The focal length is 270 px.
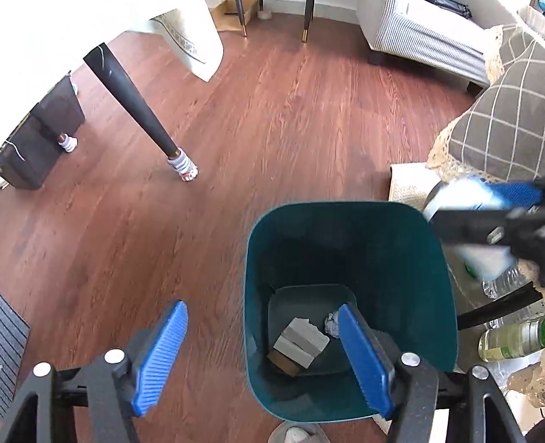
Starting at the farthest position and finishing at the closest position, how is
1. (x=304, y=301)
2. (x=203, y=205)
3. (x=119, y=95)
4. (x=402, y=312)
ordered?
(x=203, y=205) > (x=304, y=301) > (x=119, y=95) > (x=402, y=312)

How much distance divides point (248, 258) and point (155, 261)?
0.39 meters

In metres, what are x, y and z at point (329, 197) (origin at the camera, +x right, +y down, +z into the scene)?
(0.138, -0.059, 0.635)

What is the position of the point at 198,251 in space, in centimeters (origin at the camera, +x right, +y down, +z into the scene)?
(-16.3, 6.5, 56.7)

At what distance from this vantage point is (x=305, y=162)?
0.68 meters

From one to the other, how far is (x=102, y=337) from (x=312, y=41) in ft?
4.55

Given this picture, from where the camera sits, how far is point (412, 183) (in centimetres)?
60.7

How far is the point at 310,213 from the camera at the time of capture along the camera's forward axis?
0.981 feet

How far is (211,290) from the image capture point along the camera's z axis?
1.733ft

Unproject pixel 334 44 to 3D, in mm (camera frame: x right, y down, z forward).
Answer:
(307, -852, 1051)

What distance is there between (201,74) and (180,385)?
0.58 metres

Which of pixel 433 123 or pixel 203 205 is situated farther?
pixel 433 123

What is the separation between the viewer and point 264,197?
63.3cm

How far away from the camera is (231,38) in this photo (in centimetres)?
108.1

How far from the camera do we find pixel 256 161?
2.246ft

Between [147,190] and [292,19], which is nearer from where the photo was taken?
[147,190]

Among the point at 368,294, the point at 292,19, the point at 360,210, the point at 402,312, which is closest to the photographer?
the point at 360,210

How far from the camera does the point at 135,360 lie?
0.07 meters

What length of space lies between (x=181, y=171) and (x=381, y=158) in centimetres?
53.9

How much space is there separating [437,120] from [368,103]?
0.28 meters

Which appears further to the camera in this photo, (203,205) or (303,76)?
(303,76)

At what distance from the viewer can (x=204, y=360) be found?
0.46 m

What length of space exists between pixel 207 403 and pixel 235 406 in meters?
0.06
